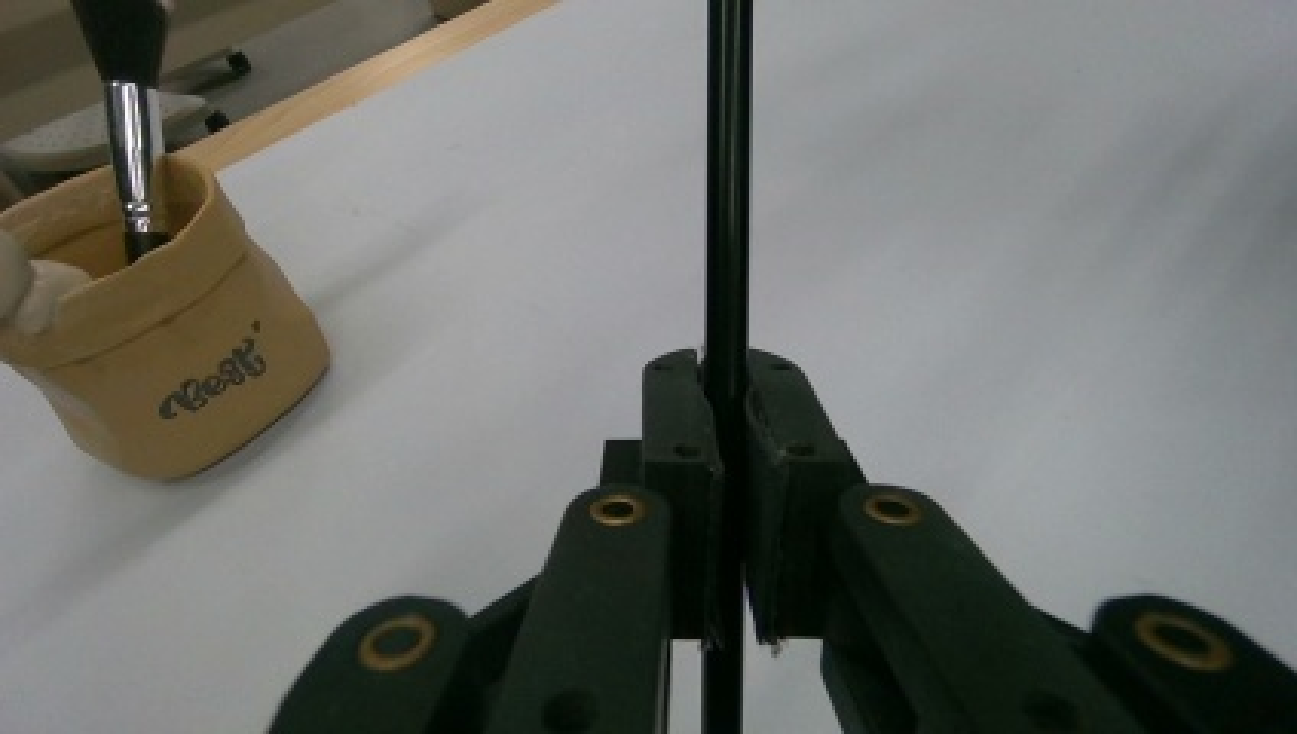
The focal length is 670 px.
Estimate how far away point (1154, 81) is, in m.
0.309
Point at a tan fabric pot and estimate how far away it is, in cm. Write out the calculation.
Pixel: (178, 356)
Edges: (52, 189), (237, 448)
Span in the image = √((237 - 52)² + (448 - 189)²) = 318 px
Real span ≈ 10.0 cm
Distance = focal length × real span / span in the image = 670 × 10.0 / 318 = 21.1 cm
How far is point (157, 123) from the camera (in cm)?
21.1
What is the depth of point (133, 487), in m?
0.231
